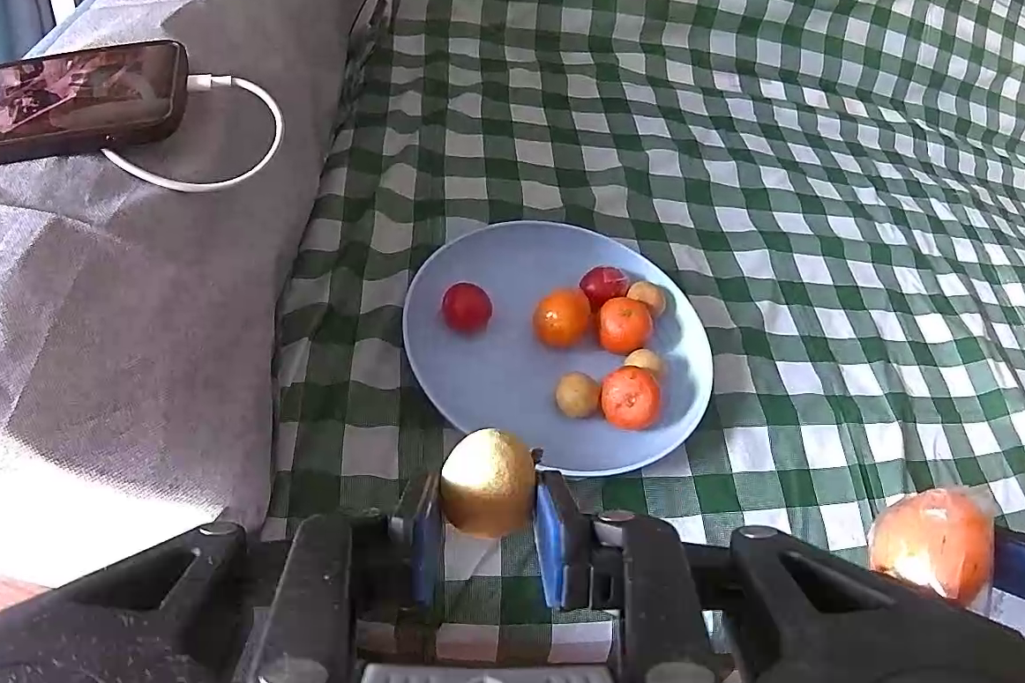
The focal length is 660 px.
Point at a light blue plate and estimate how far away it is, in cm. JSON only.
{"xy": [497, 376], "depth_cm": 38.3}
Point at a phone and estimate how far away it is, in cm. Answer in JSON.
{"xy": [119, 93], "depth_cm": 25.3}
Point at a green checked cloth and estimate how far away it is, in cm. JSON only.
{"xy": [727, 11], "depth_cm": 64.7}
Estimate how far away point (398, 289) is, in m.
0.411
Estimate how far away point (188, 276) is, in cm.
25.2
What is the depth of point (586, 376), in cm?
37.0
